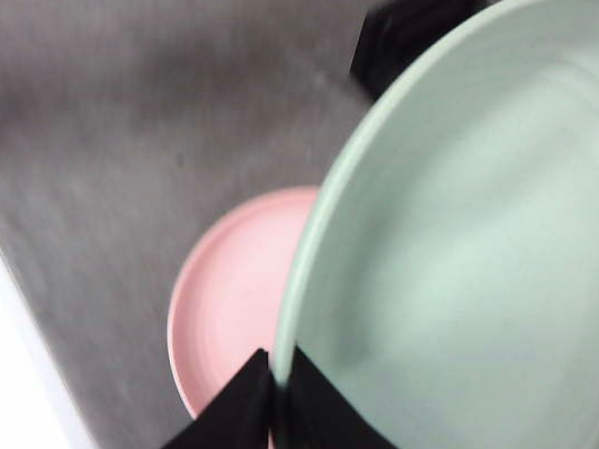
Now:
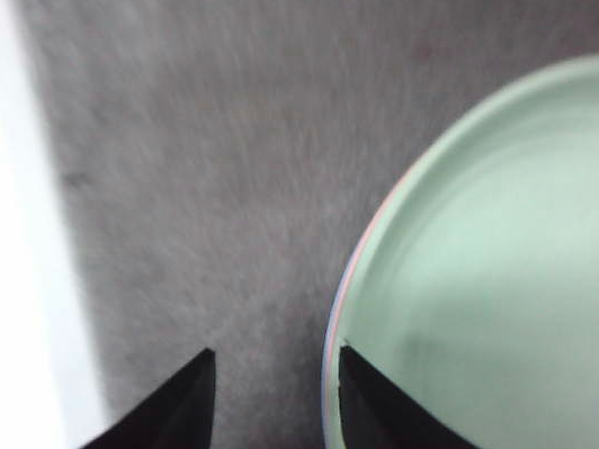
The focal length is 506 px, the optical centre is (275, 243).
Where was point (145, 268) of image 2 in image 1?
[87, 351]
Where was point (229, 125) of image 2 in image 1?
[110, 270]
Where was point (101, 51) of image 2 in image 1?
[41, 256]
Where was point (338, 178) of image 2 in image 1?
[170, 278]
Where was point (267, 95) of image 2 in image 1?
[125, 250]
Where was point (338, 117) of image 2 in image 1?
[162, 249]
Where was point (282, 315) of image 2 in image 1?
[160, 353]
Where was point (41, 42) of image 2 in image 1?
[12, 262]
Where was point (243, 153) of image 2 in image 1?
[121, 281]
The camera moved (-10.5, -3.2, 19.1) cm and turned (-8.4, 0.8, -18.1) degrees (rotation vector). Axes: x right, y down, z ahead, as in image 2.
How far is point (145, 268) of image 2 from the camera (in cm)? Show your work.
Match in image 1: (87, 351)
Lens distortion: small
Without the rotation = (87, 351) rotated by (8.4, -0.8, 18.1) degrees = (69, 213)
Shift in x = 69 - 145 = -76 px
Pixels from centre = 69 - 275 = -206 px
Depth = (focal length * move right - pixels from centre * move ahead) / shift = (506 * (-10.5) - (-206) * 19.1) / (-76) = (-5313 - (-3934.6)) / (-76) = -1378.4 / (-76) = 18.1 cm
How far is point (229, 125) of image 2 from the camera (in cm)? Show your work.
Match in image 1: (110, 270)
Lens distortion: small
Without the rotation = (110, 270) rotated by (8.4, -0.8, 18.1) degrees = (112, 142)
Shift in x = 112 - 229 = -117 px
Pixels from centre = 112 - 275 = -163 px
Depth = (focal length * move right - pixels from centre * move ahead) / shift = (506 * (-10.5) - (-163) * 19.1) / (-117) = (-5313 - (-3113.3)) / (-117) = -2199.7 / (-117) = 18.8 cm
